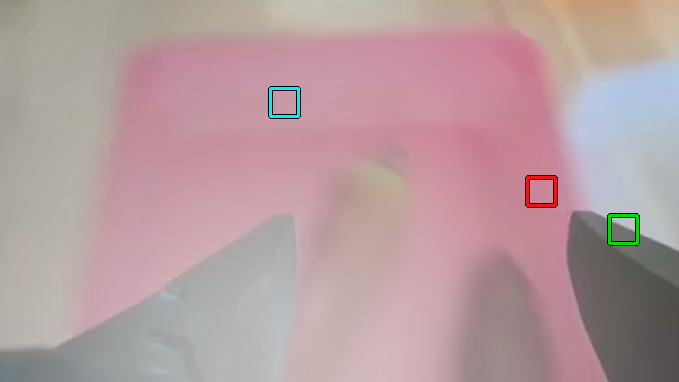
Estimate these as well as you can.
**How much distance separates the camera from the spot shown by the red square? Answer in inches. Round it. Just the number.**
9

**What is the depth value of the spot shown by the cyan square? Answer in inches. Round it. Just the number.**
11

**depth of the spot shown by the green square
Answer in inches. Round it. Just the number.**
4

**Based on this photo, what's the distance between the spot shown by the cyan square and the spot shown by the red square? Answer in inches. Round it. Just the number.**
5

